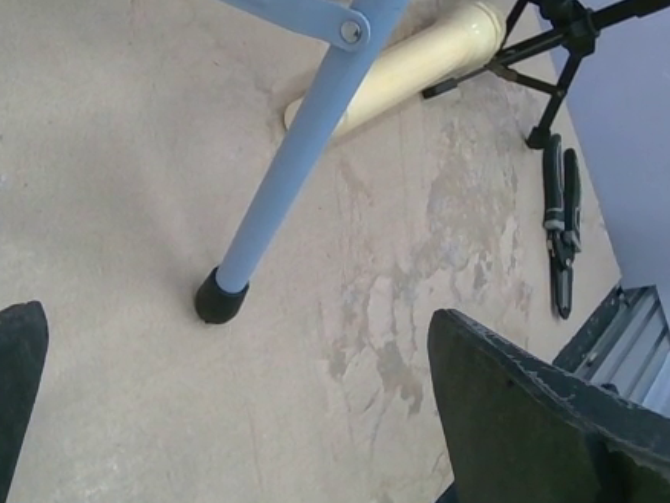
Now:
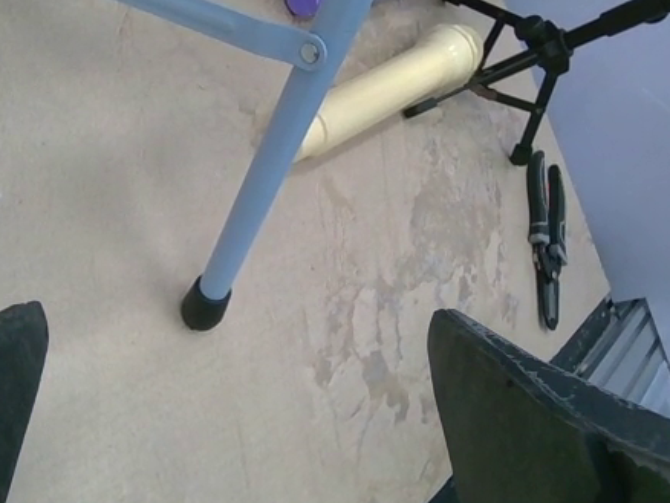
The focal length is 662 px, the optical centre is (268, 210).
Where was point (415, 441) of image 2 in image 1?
[428, 434]
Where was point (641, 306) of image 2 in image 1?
[651, 294]
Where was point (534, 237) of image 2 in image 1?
[549, 224]
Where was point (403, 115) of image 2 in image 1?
[421, 96]
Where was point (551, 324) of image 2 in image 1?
[563, 313]
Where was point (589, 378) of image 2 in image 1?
[598, 369]
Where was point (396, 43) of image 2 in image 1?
[416, 20]
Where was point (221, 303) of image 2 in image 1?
[237, 296]
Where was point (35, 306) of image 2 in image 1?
on the gripper
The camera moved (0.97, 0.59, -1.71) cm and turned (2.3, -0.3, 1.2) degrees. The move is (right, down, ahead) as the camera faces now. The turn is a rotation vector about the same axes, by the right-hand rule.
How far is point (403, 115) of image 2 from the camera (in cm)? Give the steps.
Match in image 1: (421, 96)
Lens distortion: small
Without the rotation = (421, 96) rotated by (-2.3, 0.3, -1.2) degrees = (422, 120)
Shift in x = 422 − 403 = 19 px
Pixels from centre = 422 − 268 = 154 px
Depth = (focal length × move right − pixels from centre × move ahead) / shift = (662 × 0.97 − 154 × (-1.71)) / 19 = (642.14 − (-263.34)) / 19 = 905.48 / 19 = 47.7 cm
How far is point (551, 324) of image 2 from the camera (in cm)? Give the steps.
Match in image 1: (563, 313)
Lens distortion: small
Without the rotation = (563, 313) rotated by (-2.3, 0.3, -1.2) degrees = (572, 334)
Shift in x = 572 − 551 = 21 px
Pixels from centre = 572 − 268 = 304 px
Depth = (focal length × move right − pixels from centre × move ahead) / shift = (662 × 0.97 − 304 × (-1.71)) / 21 = (642.14 − (-519.84)) / 21 = 1161.98 / 21 = 55.3 cm
